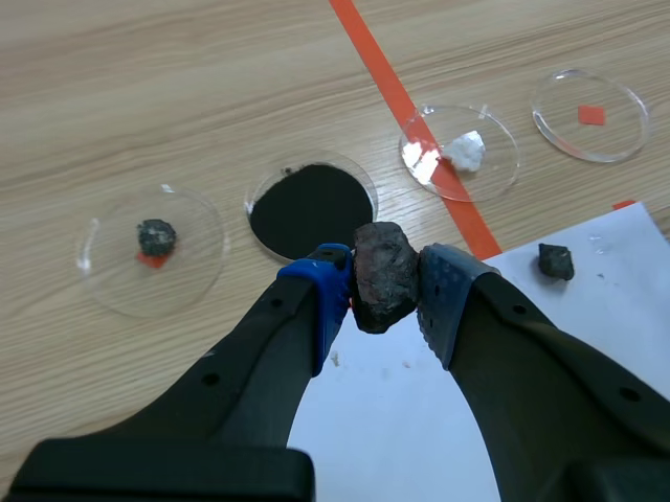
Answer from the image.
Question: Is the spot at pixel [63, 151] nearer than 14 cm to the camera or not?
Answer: No.

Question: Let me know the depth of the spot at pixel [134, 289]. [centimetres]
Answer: Maybe 25.8 cm.

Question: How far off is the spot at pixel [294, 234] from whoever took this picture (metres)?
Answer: It's 0.275 m away.

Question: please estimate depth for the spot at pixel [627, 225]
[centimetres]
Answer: 29.2 cm.

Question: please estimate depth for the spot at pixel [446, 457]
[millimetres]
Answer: That's 226 mm.

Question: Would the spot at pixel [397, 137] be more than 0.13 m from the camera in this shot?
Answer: Yes.

